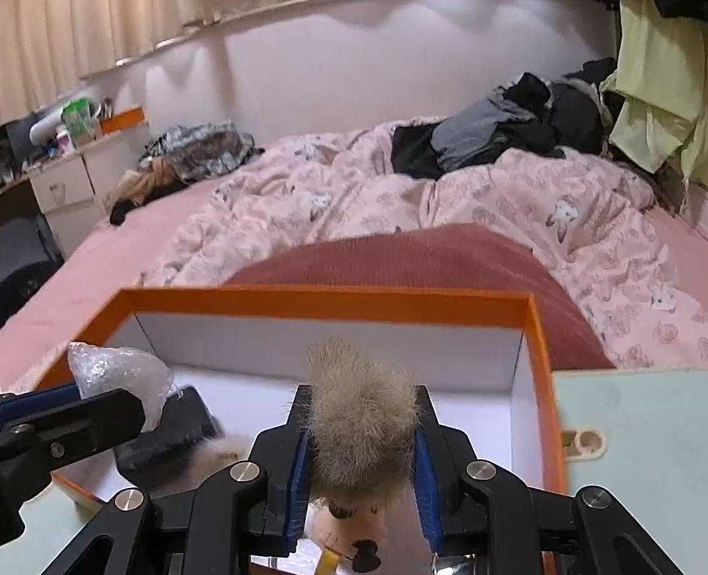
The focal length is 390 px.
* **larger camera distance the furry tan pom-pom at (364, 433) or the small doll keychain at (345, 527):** The small doll keychain
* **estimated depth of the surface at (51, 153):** 114 centimetres
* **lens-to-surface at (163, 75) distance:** 125 centimetres
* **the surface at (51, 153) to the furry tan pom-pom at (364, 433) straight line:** 172 centimetres
